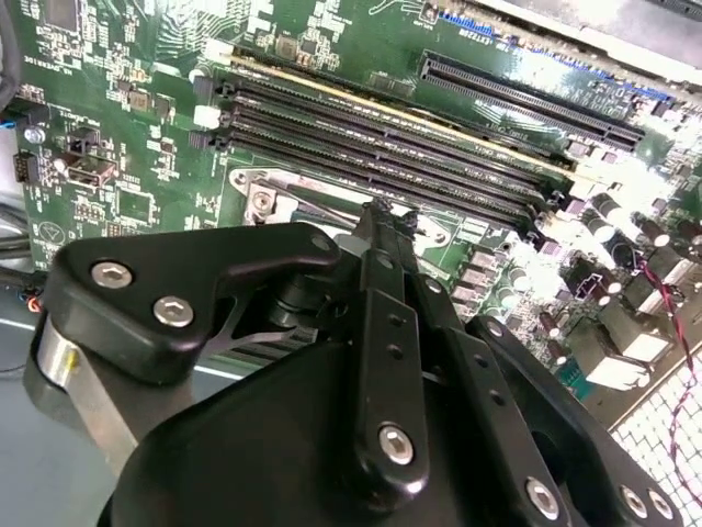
Calculate the distance from the spot at (635, 209) to the spot at (233, 125). In centimeters, please.
Answer:
approx. 18cm
Which is the more distant of the spot at (635, 209) and the spot at (264, 298)?
Answer:
the spot at (635, 209)
please estimate depth for the spot at (580, 509)
In centimeters, please.
Answer:
approx. 8cm
For this photo, is the spot at (484, 435) or the spot at (459, 289) closer to the camera?
Answer:
the spot at (484, 435)
Estimate depth: the spot at (548, 183). In centimeters, please.
Answer:
approx. 18cm
Give an estimate of the distance between the spot at (580, 509) and the spot at (264, 298). In centimeters, please.
Answer:
approx. 8cm
